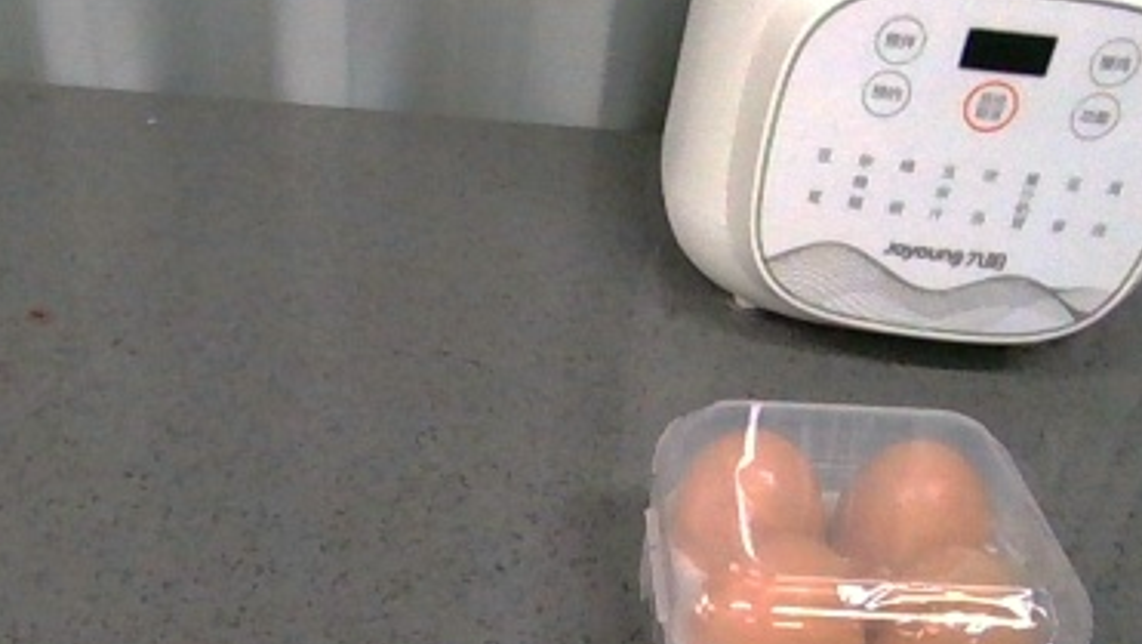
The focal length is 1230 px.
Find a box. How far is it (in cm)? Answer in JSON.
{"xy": [860, 568], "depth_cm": 31.3}
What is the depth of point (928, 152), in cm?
45.3
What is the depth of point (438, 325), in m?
0.519
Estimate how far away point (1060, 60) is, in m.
0.430
